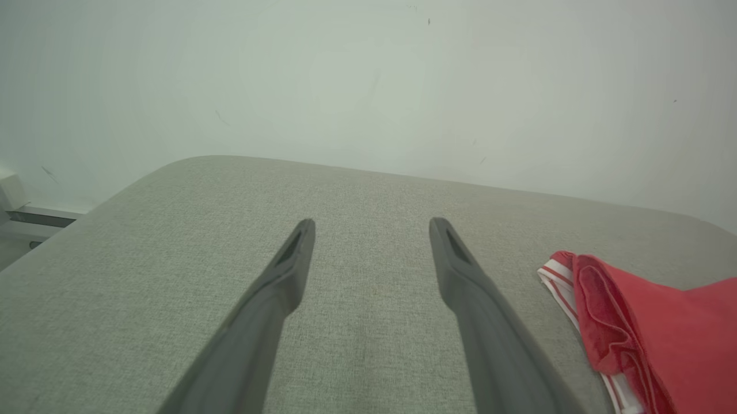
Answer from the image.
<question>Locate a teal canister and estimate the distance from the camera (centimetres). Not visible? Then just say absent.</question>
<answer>absent</answer>
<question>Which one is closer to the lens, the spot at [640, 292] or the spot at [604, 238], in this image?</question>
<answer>The spot at [640, 292]</answer>
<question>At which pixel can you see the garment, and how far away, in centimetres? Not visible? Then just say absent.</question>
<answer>[662, 334], 20 cm</answer>
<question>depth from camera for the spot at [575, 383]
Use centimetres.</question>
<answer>19 cm</answer>
